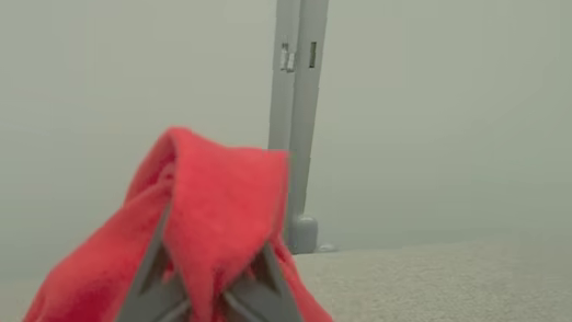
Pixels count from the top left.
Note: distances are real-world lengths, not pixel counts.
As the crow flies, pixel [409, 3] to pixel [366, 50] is 7.8cm.
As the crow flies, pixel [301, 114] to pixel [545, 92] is 36.5cm.
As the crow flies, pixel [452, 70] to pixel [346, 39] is 16.3cm.
